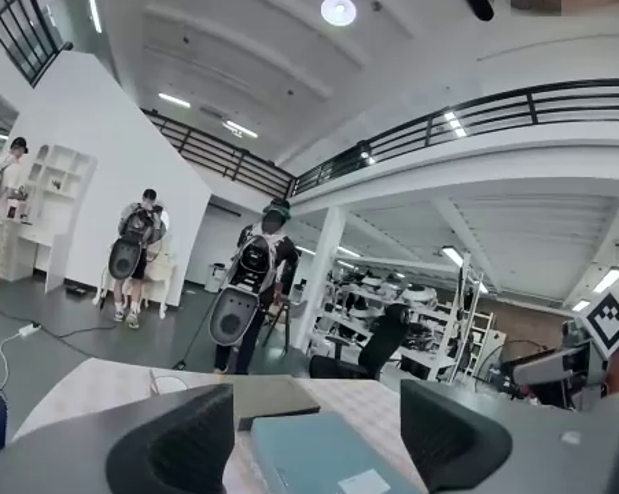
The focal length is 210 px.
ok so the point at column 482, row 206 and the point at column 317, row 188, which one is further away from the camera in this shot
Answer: the point at column 317, row 188
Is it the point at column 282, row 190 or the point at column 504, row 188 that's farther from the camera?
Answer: the point at column 282, row 190
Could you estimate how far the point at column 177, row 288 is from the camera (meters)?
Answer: 2.97 m
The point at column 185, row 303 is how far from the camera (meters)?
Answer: 3.48 m
